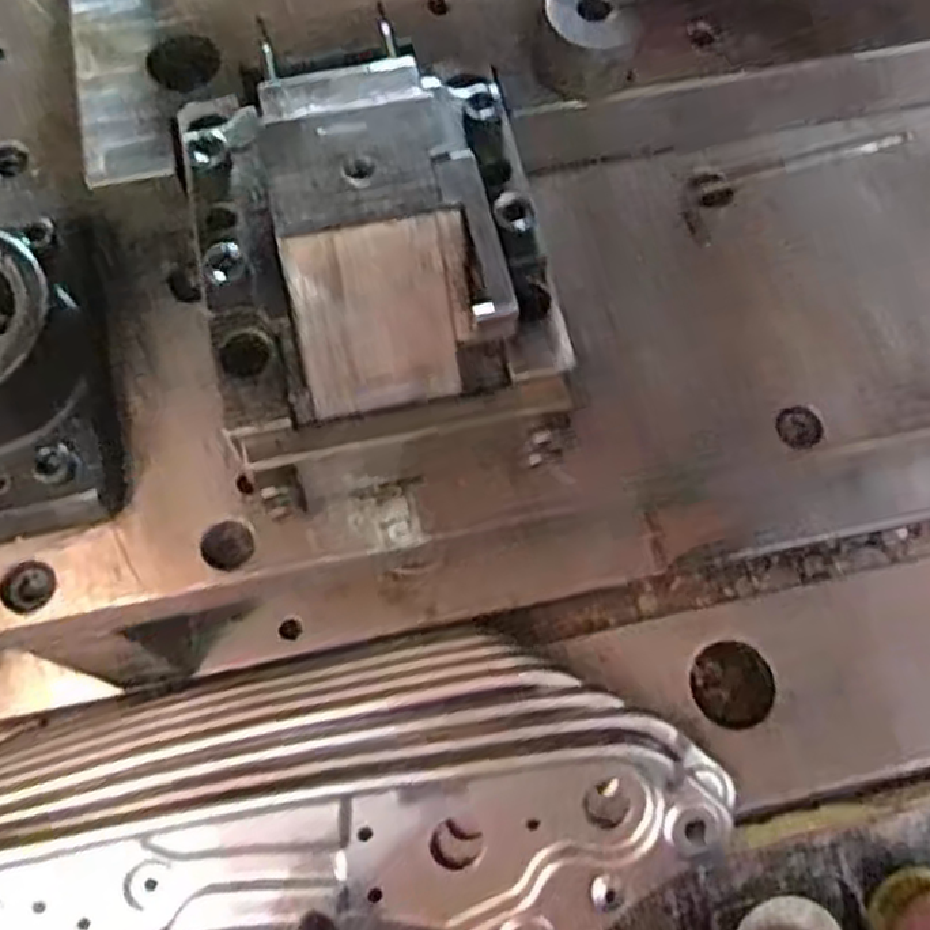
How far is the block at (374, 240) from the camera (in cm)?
38.4
